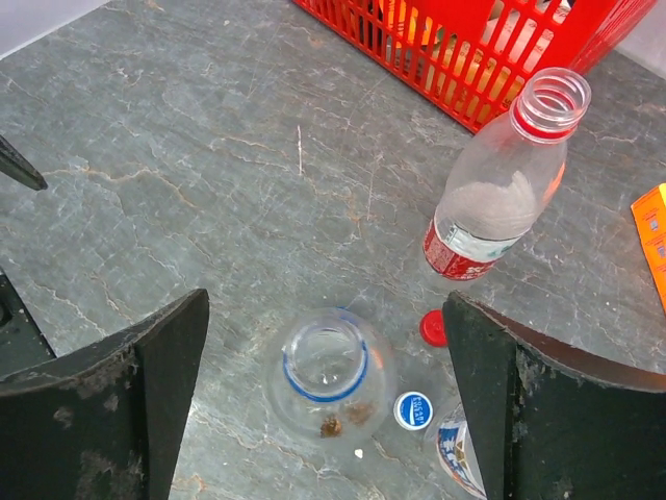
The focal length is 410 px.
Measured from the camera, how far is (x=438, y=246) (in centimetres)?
31.4

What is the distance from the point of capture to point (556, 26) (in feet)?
0.947

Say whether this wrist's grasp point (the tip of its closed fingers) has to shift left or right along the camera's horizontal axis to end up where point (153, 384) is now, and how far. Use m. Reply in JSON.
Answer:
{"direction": "left", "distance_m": 0.043}

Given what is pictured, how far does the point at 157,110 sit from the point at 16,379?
46.9 centimetres

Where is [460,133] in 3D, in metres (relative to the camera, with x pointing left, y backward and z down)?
(-0.145, -0.457, -0.132)

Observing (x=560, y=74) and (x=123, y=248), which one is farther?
(x=123, y=248)

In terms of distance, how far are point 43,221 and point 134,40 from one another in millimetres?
268

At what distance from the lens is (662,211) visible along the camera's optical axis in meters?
0.374

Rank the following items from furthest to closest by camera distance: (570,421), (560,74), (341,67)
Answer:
(341,67) → (560,74) → (570,421)

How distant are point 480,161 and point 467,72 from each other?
0.660ft

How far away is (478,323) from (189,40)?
551mm

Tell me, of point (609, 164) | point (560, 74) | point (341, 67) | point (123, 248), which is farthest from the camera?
point (341, 67)

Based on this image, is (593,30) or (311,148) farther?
(311,148)

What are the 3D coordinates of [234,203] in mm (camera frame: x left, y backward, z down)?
(101, -427, -50)

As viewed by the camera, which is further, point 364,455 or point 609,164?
point 609,164

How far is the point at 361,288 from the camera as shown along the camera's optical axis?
0.388m

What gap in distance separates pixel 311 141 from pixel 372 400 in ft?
0.916

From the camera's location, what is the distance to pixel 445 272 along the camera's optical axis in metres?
0.335

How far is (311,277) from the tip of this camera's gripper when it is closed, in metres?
0.244

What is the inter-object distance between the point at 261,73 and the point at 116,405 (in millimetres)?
486

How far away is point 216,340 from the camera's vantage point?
0.371 meters

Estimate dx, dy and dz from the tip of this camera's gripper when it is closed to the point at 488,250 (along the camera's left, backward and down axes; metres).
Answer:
(-0.111, -0.132, -0.018)

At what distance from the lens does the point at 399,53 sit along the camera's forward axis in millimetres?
450

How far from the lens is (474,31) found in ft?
1.139

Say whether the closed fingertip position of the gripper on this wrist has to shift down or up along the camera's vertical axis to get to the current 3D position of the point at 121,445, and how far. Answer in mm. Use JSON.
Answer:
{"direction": "down", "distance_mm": 24}

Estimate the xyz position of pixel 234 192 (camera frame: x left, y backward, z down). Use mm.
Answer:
(102, -432, -63)

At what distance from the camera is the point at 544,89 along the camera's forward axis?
7.56 inches
